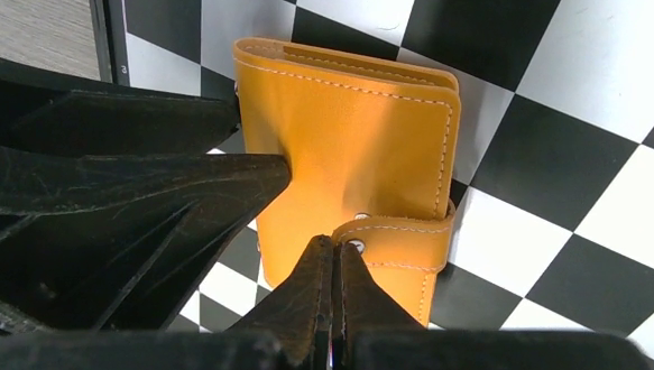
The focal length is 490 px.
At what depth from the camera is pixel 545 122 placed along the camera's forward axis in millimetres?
135

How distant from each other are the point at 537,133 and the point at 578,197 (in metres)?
0.02

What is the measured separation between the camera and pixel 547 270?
0.16 m

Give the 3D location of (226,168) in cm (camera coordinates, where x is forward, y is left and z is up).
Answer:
(14.5, 3.0, 0.5)

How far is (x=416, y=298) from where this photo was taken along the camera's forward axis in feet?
0.55

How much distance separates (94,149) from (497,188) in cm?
12.7

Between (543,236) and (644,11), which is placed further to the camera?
(543,236)

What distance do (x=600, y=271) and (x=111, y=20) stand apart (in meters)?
0.20

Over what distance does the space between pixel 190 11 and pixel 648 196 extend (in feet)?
0.52

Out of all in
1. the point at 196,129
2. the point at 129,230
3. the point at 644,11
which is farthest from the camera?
the point at 196,129

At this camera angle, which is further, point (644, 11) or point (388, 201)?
point (388, 201)

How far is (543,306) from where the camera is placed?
0.558 ft

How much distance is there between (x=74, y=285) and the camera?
0.13m

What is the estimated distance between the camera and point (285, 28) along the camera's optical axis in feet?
0.52

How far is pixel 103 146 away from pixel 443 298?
0.14 metres

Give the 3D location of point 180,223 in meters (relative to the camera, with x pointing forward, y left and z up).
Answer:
(0.141, 0.042, -0.011)

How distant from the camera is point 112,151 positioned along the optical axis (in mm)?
157

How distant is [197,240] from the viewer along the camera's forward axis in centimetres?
15.5

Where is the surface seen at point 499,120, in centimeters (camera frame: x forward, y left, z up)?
(14.1, -5.1, 1.9)

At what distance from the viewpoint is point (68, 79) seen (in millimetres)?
146

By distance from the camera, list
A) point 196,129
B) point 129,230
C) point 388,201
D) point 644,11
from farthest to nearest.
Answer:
point 196,129, point 388,201, point 129,230, point 644,11

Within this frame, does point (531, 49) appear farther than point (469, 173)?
No
